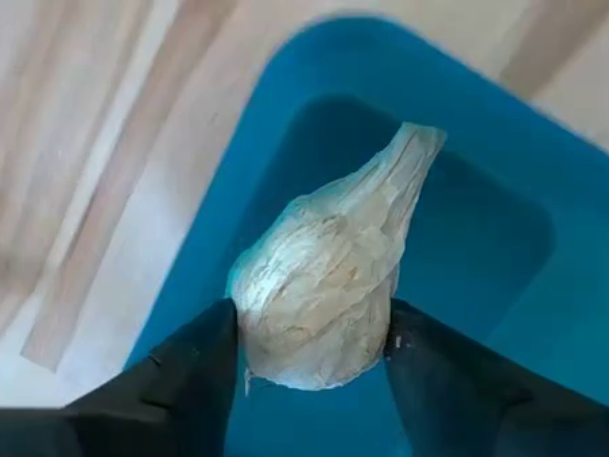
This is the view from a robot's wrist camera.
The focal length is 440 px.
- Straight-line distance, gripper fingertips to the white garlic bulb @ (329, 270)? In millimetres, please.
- 19 millimeters.
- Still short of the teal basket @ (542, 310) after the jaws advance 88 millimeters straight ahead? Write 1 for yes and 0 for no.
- 0
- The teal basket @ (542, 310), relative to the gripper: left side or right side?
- Right.
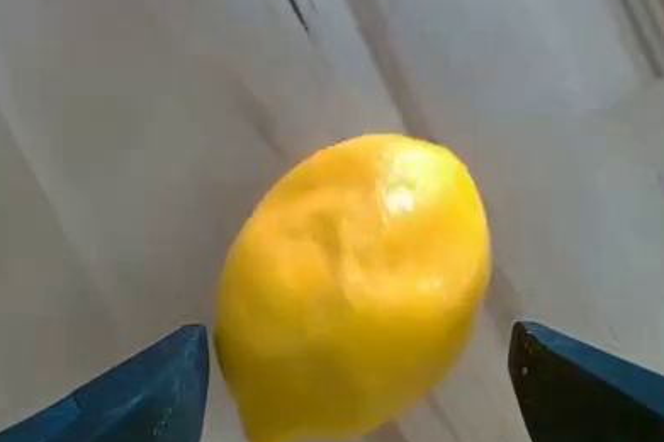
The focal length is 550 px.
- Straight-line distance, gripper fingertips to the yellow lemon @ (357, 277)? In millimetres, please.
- 19 millimeters.
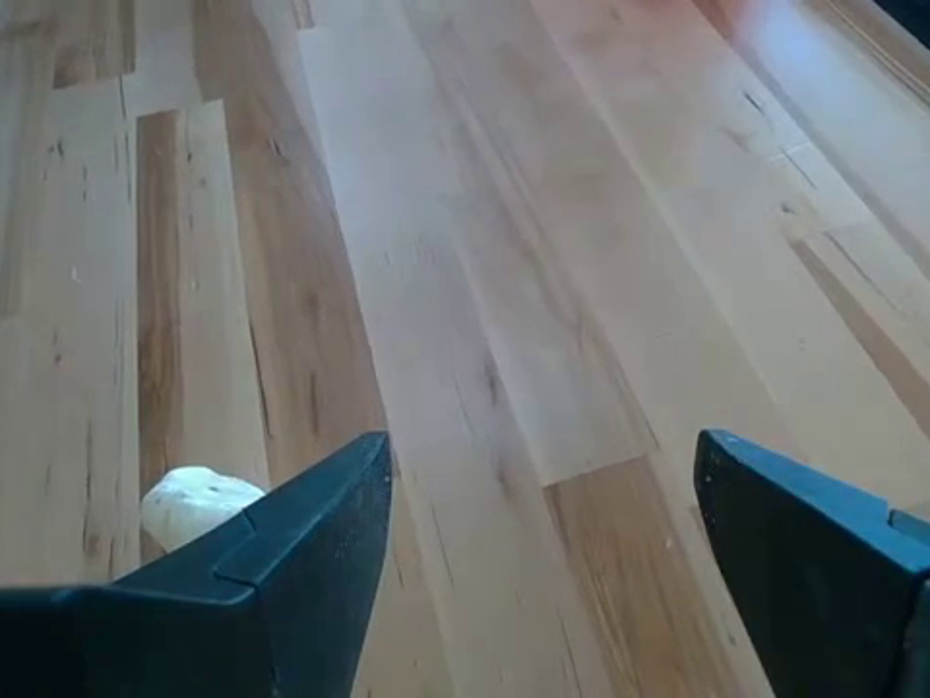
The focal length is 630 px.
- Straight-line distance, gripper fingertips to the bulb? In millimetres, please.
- 125 millimeters.
